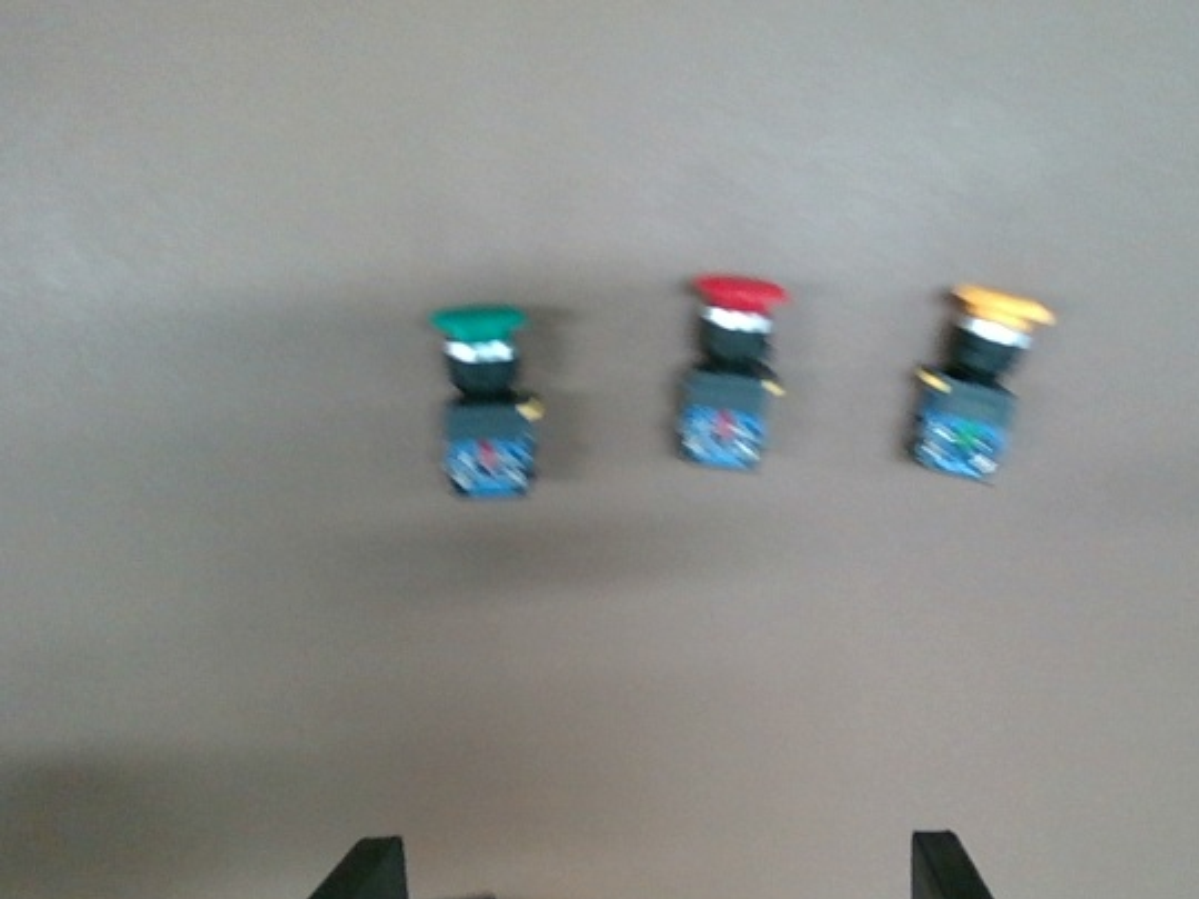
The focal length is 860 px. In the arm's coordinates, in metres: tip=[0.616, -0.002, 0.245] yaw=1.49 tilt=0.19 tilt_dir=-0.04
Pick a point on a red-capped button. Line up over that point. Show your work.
Red-capped button: at (722, 289)
Where the gripper would land: (682, 504)
Gap right in the image ≈ 0.019 m
Gap up in the image ≈ 0.097 m
Image right, in the arm's axes = (cos(yaw), sin(yaw)) = (cos(1.49), sin(1.49)) = (0.081, 0.997)
Image up, in the arm's axes = (-sin(yaw), cos(yaw)) = (-0.997, 0.081)
Move = gap right * image right + gap up * image up = 0.019 * (0.081, 0.997) + 0.097 * (-0.997, 0.081) = (-0.095, 0.027) m
New position = tip + move = (0.616, -0.002) + (-0.095, 0.027) = (0.521, 0.025) m
Distance to move = sqrt((-0.095)^2 + 0.027^2) = 0.099 m
Lined up before the move (within 0.02 m)? 0.099 >= 0.02, so no
